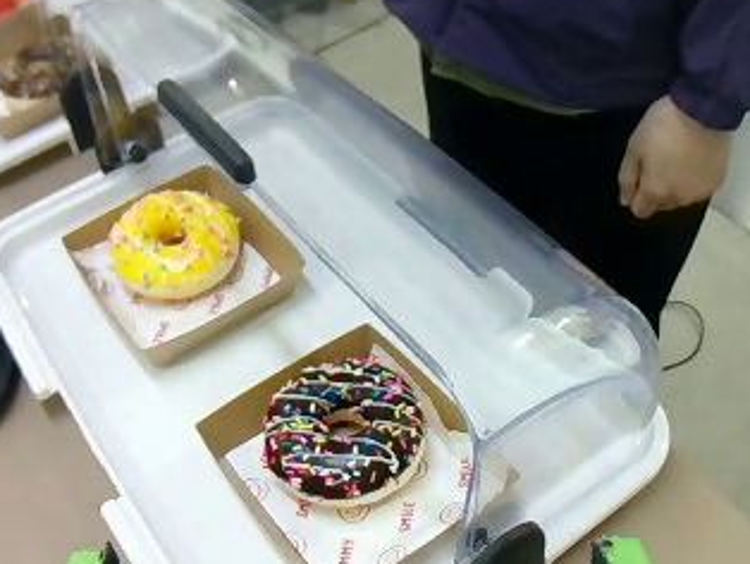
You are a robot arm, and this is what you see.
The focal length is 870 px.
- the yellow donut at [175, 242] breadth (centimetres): 9.3
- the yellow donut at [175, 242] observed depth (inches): 24.1
